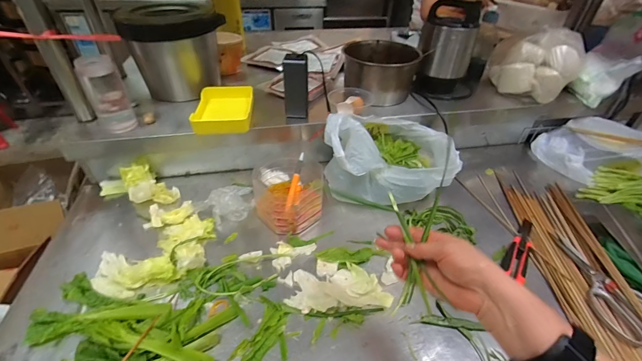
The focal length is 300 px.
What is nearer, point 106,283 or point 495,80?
point 106,283

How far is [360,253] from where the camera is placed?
0.57 metres

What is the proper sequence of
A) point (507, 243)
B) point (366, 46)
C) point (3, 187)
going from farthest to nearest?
point (3, 187), point (366, 46), point (507, 243)

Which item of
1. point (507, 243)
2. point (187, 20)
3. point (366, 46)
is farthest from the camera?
point (366, 46)

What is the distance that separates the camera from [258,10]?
6.575 ft

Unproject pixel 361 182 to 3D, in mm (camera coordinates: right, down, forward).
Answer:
(88, 4, 662)

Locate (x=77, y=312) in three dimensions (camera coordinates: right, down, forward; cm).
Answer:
(-37.8, 20.5, 47.3)

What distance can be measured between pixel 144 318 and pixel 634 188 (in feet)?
3.54

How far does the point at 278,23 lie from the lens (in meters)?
2.10

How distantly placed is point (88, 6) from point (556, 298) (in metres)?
1.22

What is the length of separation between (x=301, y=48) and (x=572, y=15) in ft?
3.38

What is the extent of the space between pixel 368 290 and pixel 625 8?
177.1 cm

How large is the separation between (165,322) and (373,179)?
0.45 metres

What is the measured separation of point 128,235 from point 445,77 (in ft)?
2.82

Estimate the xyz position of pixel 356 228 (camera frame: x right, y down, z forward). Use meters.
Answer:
(0.081, 0.110, 0.697)

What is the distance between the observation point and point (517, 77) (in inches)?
32.89

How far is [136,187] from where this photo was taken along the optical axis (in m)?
0.64

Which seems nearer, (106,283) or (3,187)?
(106,283)

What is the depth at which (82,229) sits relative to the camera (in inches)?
23.96

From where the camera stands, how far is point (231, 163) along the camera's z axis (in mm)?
775

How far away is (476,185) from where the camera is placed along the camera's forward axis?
2.464 feet

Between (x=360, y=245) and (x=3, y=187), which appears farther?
(x=3, y=187)

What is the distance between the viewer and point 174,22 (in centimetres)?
69.6
